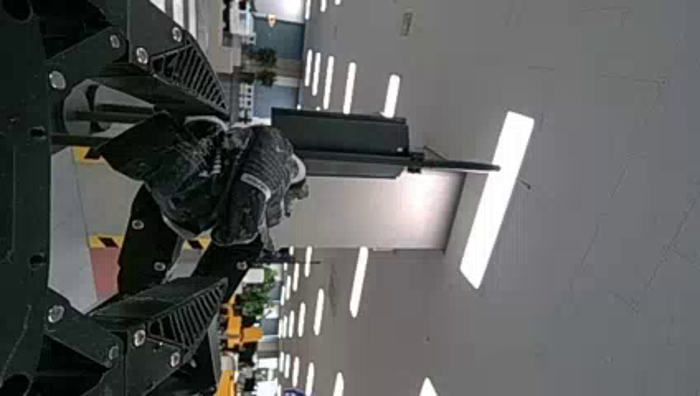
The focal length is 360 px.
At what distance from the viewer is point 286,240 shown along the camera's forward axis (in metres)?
2.575

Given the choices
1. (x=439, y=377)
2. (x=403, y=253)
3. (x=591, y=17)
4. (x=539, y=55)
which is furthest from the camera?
(x=403, y=253)

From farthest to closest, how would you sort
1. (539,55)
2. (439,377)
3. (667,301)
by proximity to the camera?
1. (439,377)
2. (539,55)
3. (667,301)

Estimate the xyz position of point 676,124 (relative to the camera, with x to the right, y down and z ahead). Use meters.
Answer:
(1.241, -0.273, 1.352)

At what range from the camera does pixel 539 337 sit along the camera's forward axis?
195.6 centimetres

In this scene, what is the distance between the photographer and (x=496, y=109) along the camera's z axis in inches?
94.16

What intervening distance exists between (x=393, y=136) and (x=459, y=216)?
1222mm

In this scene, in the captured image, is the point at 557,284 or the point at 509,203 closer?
the point at 557,284

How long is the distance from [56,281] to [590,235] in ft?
9.113

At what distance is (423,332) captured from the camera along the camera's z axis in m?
3.251

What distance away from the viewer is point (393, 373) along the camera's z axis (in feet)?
12.576

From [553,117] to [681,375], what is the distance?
49.06 inches

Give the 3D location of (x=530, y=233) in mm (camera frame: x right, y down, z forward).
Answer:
(1034, 216, 2043)

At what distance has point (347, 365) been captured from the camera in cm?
556.5

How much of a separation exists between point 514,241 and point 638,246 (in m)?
0.731

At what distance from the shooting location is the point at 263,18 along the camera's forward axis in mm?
8242

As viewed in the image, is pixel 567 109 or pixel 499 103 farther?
pixel 499 103

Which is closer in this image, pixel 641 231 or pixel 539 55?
pixel 641 231

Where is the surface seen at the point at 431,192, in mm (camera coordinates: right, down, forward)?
(609, -29, 2691)

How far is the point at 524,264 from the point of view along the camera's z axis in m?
2.081

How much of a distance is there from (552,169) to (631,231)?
1.722ft

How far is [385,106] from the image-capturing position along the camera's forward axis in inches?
172.95

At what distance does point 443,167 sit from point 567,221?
68.1 centimetres
